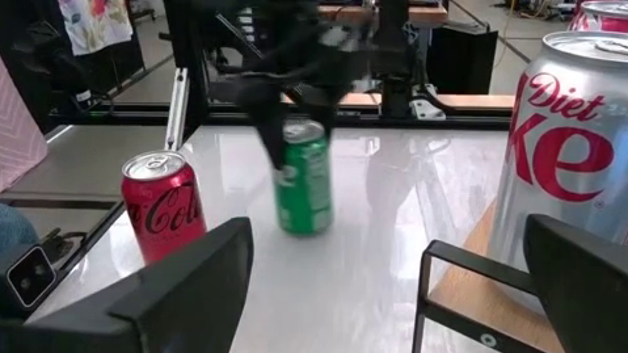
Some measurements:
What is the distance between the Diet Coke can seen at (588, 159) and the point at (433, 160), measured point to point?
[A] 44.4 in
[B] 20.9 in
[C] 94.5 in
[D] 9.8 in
B
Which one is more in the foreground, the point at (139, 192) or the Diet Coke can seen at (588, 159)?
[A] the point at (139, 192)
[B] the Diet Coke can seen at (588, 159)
B
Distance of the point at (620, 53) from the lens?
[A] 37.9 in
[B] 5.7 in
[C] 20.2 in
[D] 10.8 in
B
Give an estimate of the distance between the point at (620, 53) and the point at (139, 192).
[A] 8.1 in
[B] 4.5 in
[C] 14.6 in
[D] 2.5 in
C
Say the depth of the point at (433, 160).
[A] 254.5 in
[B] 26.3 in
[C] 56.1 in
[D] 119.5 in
B
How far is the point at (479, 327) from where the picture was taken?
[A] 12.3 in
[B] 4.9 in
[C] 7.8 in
C
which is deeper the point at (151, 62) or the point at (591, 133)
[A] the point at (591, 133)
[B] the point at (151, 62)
B
